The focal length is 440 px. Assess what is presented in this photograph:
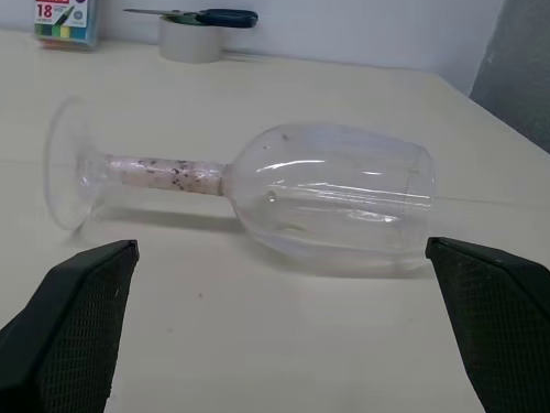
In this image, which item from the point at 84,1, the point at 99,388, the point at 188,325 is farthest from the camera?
the point at 84,1

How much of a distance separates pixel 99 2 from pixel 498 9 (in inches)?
21.55

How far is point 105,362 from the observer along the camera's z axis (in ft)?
0.249

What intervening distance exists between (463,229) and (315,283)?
106 millimetres

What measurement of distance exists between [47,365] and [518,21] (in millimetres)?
703

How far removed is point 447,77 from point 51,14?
553mm

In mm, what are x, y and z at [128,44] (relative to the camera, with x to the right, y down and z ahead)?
(-194, -214, 560)

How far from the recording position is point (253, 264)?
211mm

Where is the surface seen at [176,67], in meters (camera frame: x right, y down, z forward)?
(-0.116, -0.162, 0.502)

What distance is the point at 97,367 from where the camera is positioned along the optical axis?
0.072 meters

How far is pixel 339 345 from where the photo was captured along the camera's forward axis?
0.180 metres

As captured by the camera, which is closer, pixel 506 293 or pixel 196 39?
pixel 506 293

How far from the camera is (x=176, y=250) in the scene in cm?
21.4

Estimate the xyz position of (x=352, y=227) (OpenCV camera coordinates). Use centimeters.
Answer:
(3.9, 1.1, 22.8)

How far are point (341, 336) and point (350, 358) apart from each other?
0.036 ft

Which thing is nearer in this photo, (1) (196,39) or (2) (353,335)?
(2) (353,335)

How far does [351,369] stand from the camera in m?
0.170

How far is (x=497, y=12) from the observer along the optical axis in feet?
2.094

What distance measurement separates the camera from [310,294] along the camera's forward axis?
0.667 ft

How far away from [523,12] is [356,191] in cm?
51.1

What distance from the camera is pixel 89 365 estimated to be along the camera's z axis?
0.069 m

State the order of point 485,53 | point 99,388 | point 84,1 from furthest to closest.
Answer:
point 485,53, point 84,1, point 99,388
